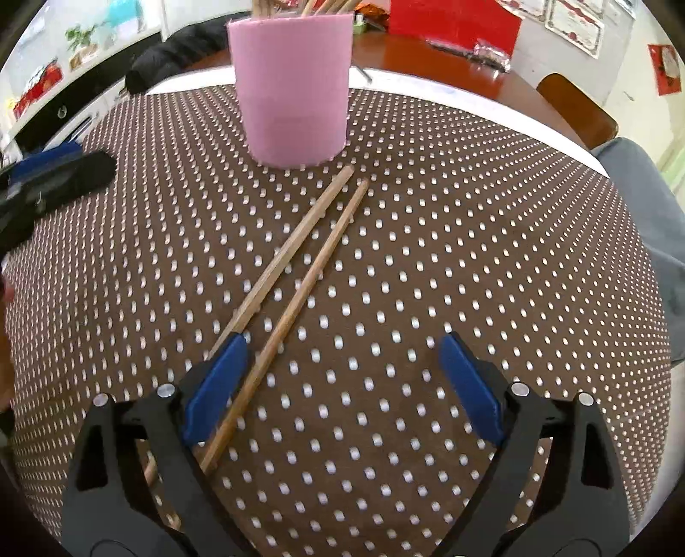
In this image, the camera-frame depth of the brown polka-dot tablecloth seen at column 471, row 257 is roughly 15.0 centimeters.
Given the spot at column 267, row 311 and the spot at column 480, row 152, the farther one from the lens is the spot at column 480, row 152.
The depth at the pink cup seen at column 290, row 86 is 12.9 centimeters.
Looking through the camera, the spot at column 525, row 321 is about 12.6 centimeters away.
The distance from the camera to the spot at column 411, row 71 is 33.2 centimeters.
